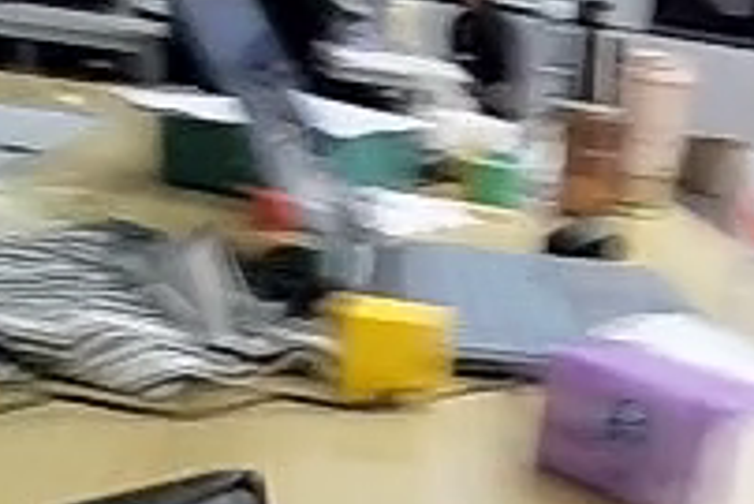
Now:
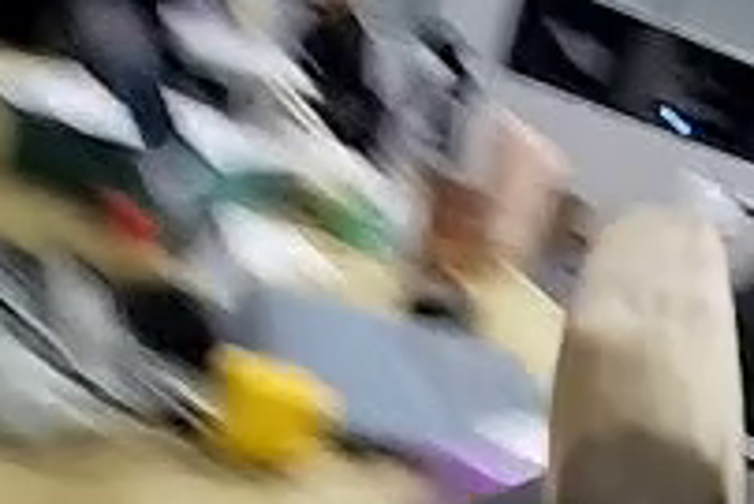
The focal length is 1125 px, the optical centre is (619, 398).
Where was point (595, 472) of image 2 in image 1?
moved
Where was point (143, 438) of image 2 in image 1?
[268, 385]
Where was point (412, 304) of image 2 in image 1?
[548, 242]
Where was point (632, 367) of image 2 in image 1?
moved
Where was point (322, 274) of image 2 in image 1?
[458, 228]
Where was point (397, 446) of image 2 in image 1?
[524, 363]
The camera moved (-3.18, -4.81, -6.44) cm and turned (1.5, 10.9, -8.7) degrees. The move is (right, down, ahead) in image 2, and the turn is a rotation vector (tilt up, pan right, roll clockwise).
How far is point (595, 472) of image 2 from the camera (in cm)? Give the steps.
Same point in image 1: it moved, so can't triangulate
Estimated depth ≈ 7.2 cm
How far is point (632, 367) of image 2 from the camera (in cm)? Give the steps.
Same point in image 1: it moved, so can't triangulate
Estimated depth ≈ 7.2 cm
